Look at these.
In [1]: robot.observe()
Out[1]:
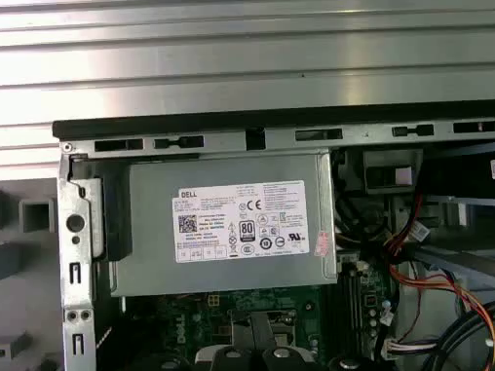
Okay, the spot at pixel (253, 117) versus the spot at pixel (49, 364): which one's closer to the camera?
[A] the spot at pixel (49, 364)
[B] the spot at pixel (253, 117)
B
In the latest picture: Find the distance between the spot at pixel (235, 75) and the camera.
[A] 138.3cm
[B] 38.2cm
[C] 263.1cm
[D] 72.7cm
B
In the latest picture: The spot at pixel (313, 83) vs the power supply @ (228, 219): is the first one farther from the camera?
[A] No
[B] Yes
B
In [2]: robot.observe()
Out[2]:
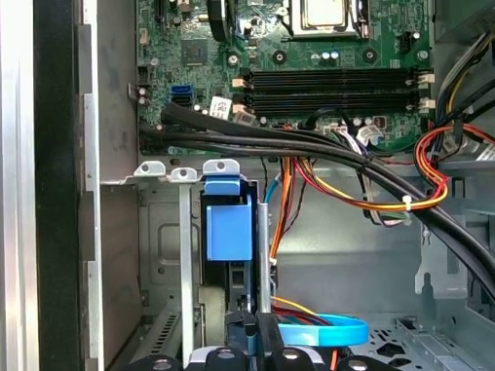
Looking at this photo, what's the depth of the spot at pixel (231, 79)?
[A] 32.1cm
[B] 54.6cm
A
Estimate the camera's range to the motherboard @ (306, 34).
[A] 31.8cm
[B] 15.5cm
A
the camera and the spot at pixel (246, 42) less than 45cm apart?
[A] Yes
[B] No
A
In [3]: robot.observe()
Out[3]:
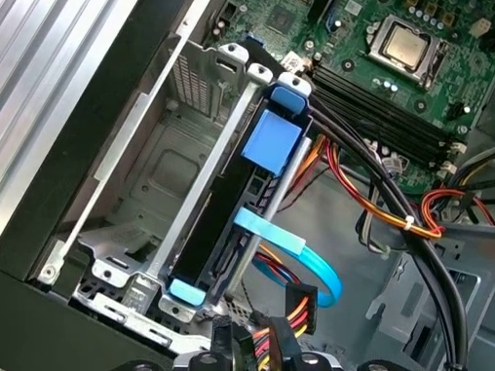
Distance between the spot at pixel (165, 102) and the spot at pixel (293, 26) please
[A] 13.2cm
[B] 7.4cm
A
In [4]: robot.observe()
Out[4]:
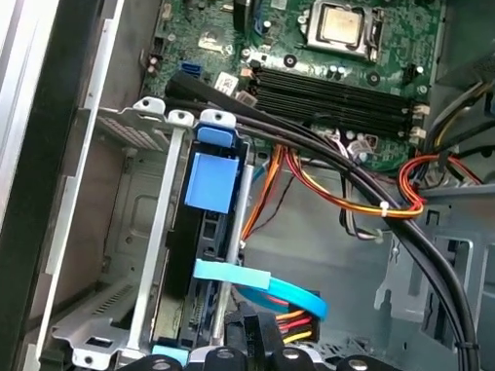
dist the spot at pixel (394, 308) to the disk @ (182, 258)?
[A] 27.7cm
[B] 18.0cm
B
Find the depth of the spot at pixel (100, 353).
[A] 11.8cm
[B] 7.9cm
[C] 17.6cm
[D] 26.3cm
C
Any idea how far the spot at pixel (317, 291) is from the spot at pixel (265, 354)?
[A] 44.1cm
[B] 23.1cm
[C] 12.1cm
B
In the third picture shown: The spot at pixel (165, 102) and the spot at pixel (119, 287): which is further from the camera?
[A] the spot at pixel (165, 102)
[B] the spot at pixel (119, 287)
A
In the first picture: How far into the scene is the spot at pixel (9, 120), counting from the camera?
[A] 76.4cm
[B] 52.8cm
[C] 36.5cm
C
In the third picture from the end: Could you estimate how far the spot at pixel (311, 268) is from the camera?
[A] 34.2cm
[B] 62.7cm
A
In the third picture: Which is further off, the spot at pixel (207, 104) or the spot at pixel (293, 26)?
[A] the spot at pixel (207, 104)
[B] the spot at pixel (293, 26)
B
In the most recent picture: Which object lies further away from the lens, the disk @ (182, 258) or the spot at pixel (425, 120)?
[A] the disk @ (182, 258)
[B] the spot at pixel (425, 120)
B
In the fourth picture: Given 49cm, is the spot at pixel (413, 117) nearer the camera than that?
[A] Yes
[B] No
A
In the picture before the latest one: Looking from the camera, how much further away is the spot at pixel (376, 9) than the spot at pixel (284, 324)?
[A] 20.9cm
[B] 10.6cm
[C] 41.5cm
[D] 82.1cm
A
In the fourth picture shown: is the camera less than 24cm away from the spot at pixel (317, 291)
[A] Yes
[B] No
B
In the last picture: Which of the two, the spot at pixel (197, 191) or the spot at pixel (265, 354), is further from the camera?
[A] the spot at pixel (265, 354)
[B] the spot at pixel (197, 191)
B
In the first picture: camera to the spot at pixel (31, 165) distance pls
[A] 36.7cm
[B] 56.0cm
A
